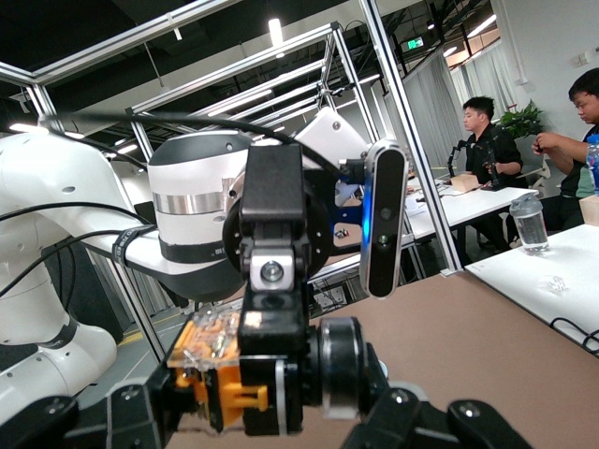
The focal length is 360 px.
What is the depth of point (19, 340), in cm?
56.3
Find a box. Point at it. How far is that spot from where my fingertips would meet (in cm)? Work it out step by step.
Where the fingertips would meet: at (277, 357), depth ≈ 16.4 cm
Box: at (464, 182), depth ≈ 257.9 cm
Ahead = object depth − fingertip depth = 257.9 − 16.4 = 241.5 cm
Right of the fingertips ≈ 117.5 cm
Down from the fingertips ≈ -36.8 cm
Total distance = √(ahead² + right² + down²) = √(241.5² + 117.5² + (-36.8)²) = 271.1 cm
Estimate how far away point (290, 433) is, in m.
0.119
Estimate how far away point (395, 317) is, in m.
1.138
